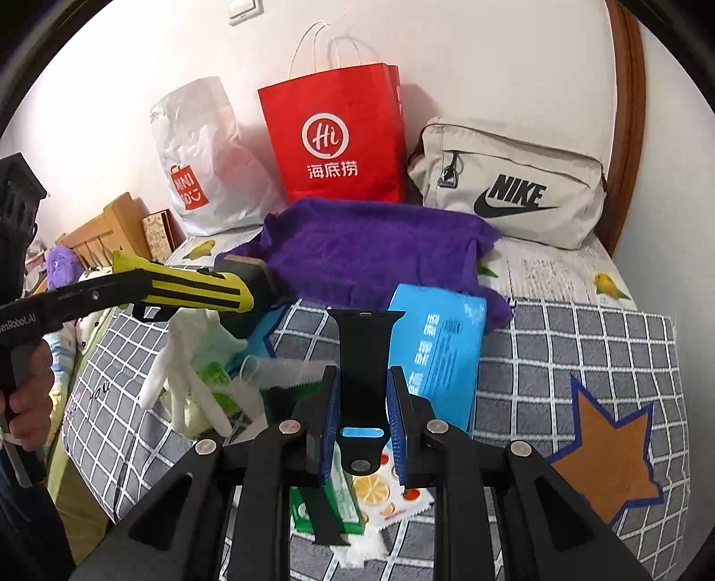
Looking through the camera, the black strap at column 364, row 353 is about 12.1 centimetres away.
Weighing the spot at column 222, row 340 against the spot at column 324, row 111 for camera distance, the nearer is the spot at column 222, row 340.
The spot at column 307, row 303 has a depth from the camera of 33.9 centimetres.
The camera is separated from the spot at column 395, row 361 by 20.2 centimetres.
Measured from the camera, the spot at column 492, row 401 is 22.0 centimetres away.
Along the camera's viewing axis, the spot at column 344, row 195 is 47.7 centimetres out.
